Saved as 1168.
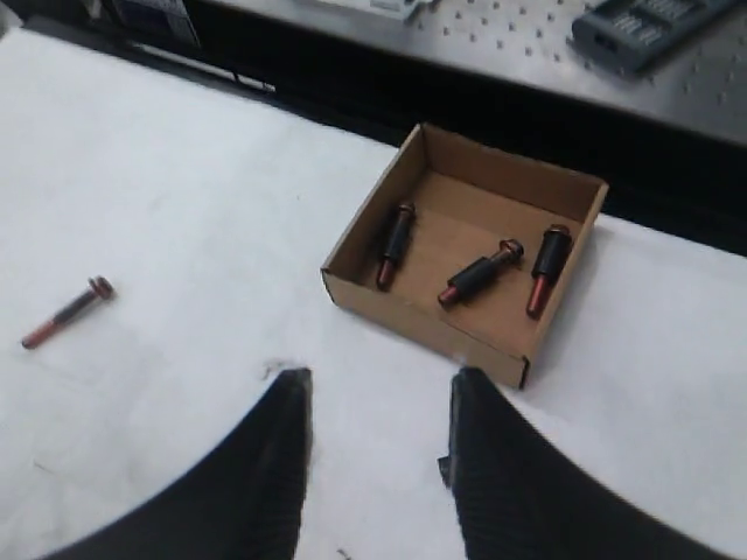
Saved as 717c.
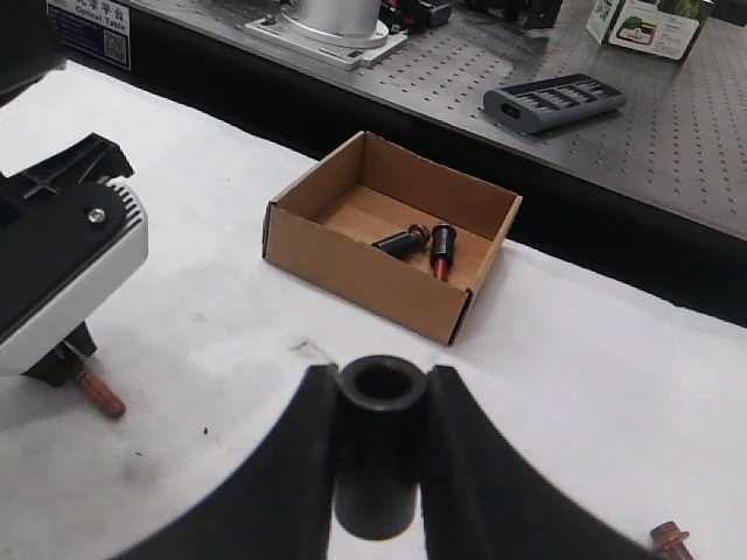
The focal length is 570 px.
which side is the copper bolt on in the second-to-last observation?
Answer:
Left
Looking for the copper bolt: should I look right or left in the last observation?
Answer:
Right
